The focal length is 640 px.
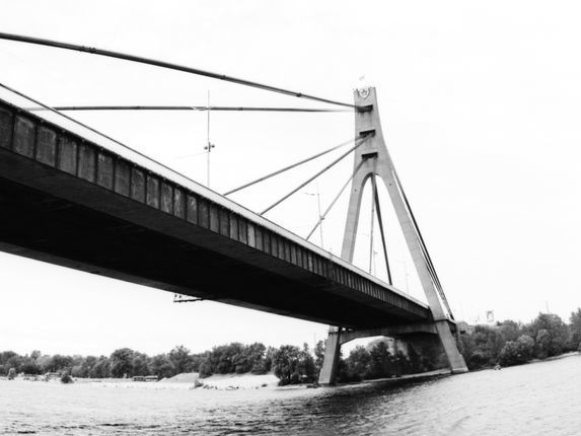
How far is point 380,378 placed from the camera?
8160 centimetres

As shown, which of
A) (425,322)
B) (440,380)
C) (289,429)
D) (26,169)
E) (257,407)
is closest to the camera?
(26,169)

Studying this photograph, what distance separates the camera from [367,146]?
66.5 meters

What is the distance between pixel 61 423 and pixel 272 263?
47.9ft

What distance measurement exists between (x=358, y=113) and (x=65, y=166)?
49897 millimetres

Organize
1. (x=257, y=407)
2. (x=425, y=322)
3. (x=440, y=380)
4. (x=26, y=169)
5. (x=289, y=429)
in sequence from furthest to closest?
(x=425, y=322) → (x=440, y=380) → (x=257, y=407) → (x=289, y=429) → (x=26, y=169)

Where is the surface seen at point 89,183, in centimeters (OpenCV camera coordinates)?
(-760, -133, 2330)

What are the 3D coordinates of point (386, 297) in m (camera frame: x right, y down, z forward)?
(8.19, 7.00, 58.08)

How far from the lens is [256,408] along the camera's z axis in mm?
41928

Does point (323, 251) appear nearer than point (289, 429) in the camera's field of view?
No

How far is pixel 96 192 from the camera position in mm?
24054

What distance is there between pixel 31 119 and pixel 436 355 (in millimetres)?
68695

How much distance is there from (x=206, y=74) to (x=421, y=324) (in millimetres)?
49548

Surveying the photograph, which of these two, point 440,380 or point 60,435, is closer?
point 60,435

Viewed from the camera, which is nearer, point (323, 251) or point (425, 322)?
point (323, 251)

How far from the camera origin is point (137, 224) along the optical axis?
28106 millimetres

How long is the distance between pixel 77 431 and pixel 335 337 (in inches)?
2048

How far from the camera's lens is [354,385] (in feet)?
233

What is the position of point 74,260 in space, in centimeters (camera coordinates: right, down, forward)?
(-1171, 230, 3326)

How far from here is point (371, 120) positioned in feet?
221

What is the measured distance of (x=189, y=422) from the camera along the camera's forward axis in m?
31.3

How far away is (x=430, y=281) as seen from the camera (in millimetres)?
68867

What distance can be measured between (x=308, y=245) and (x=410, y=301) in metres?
28.0
